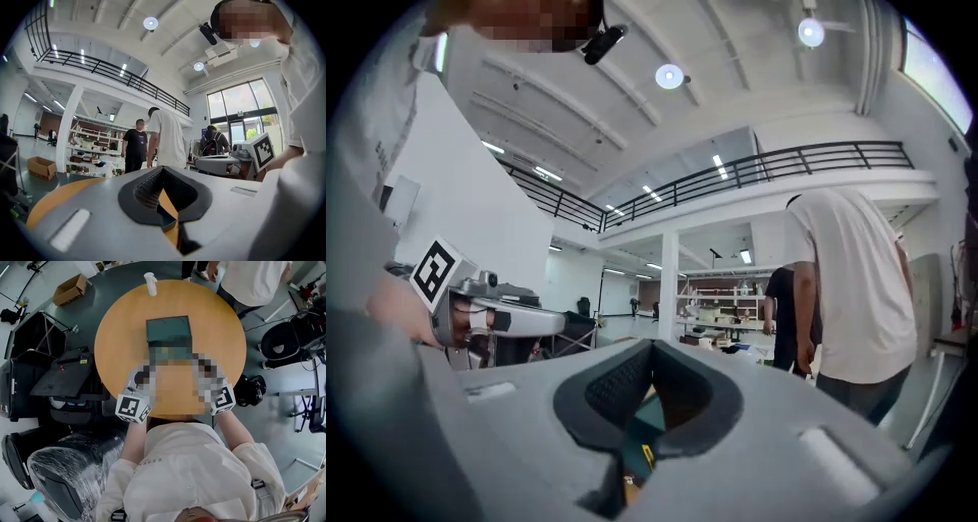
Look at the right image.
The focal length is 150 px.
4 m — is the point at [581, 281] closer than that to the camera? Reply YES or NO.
NO
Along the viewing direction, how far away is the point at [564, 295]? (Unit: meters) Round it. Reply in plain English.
Around 4.3 m.
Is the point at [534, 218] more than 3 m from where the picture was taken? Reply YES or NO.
NO
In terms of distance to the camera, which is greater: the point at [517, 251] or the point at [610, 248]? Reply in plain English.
The point at [610, 248] is the farther one.
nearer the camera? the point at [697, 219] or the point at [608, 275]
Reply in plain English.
That would be the point at [697, 219].
